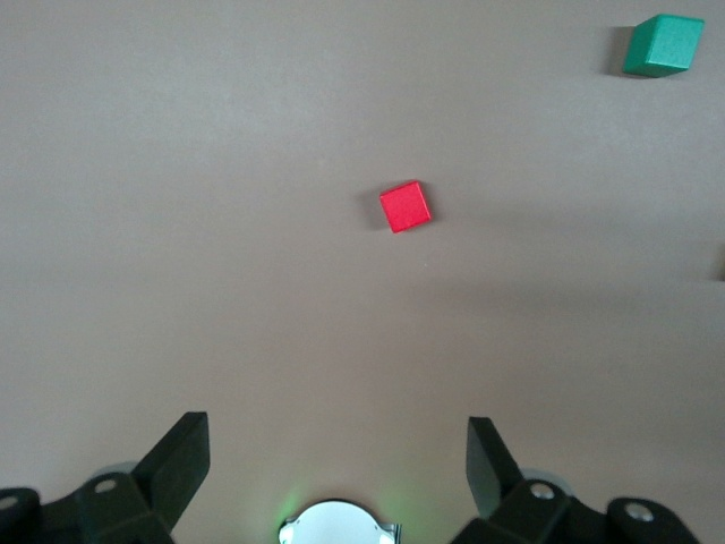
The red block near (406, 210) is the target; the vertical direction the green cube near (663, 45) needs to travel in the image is down.
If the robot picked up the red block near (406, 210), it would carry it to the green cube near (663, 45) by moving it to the right in the frame.
